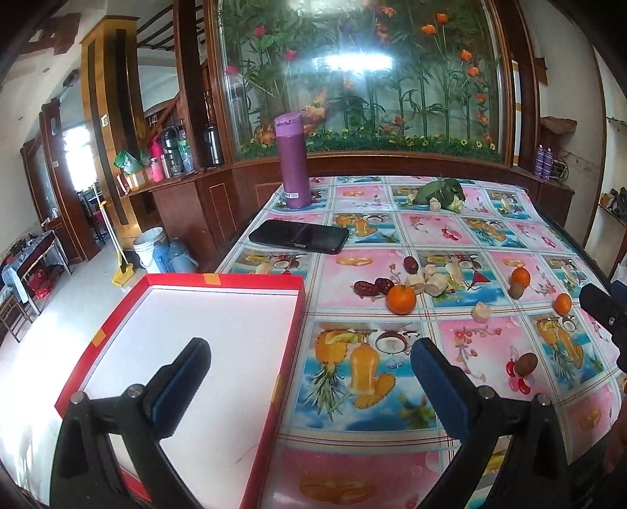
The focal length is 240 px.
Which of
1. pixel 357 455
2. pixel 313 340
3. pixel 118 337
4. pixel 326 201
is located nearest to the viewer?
pixel 357 455

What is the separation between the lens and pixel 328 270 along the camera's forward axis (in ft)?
1.133

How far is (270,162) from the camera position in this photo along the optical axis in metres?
1.336

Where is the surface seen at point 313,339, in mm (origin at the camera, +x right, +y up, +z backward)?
(4, -77, -261)

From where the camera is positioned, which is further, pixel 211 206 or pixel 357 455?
pixel 211 206

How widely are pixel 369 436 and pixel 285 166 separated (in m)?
0.510

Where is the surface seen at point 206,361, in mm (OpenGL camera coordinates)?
(-49, -43, -100)

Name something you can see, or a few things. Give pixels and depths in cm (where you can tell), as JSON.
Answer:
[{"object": "purple flask", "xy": [292, 160], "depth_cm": 48.7}, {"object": "glass flower cabinet", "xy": [361, 78]}, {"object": "red box", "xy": [292, 345], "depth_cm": 23.2}, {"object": "black phone", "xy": [299, 235], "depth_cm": 40.7}]

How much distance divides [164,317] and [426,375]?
13.37 inches

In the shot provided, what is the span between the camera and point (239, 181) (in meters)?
1.442

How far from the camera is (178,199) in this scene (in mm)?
1398

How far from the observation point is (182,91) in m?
1.034

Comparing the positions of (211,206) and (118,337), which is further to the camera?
(211,206)

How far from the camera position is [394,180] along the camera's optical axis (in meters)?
0.567

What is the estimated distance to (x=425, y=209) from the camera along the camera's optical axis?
1.435ft

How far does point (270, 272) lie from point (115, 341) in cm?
28.5

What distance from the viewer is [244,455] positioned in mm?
155

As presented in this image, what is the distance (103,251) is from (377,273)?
3989 millimetres
